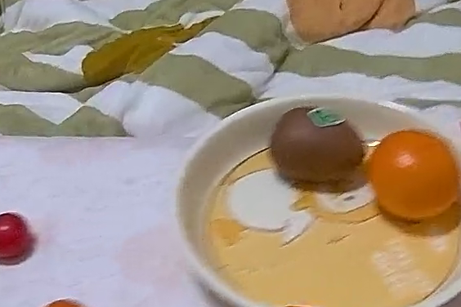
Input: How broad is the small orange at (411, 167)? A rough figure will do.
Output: That'd be about 5 cm.
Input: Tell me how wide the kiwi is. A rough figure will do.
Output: It measures about 6 cm.
